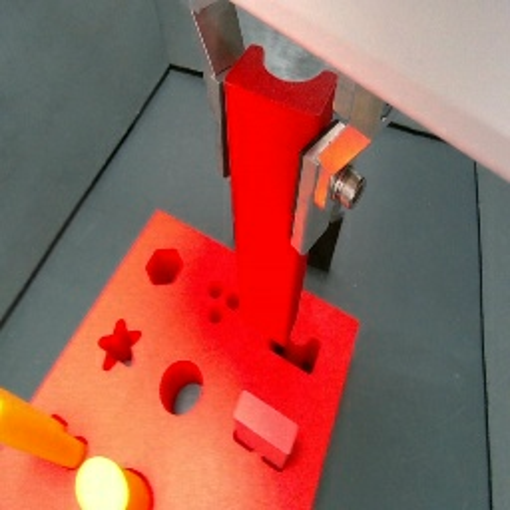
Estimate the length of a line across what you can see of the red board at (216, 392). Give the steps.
Actual size ~ 22.9 cm
Endpoints: (84, 319), (325, 452)
Size in the image = sqrt((325 - 84)**2 + (452 - 319)**2) = 275 px
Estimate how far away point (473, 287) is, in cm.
35.7
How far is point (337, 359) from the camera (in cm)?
27.2
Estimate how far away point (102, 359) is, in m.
0.274
